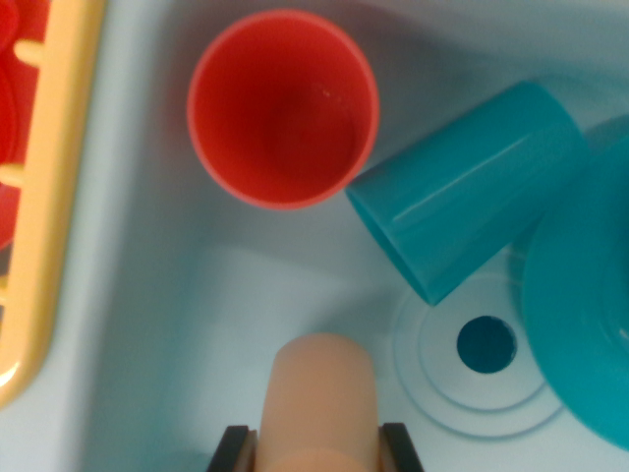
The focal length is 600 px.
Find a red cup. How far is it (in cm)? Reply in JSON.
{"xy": [283, 106], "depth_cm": 17.8}
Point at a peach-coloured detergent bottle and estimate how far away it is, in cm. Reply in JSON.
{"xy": [319, 403], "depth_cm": 13.7}
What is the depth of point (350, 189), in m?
0.161
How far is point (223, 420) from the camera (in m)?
0.193
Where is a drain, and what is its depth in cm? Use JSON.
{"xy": [486, 344], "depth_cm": 19.0}
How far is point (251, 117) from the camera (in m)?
0.167
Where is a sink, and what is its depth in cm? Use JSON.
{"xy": [177, 324], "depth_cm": 18.0}
